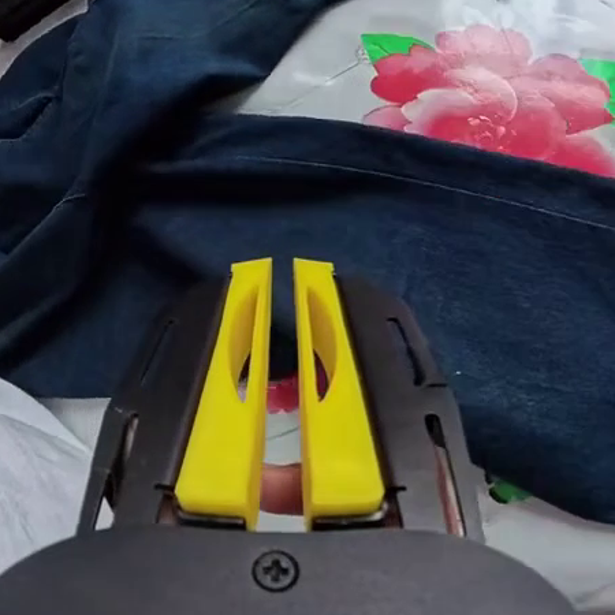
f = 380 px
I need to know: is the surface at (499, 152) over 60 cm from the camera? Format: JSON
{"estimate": false}

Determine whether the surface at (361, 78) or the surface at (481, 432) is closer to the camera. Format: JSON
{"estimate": "surface at (481, 432)"}

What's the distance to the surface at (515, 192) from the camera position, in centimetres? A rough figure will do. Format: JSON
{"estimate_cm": 22}

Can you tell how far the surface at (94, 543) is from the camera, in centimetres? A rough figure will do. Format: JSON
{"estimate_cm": 5}

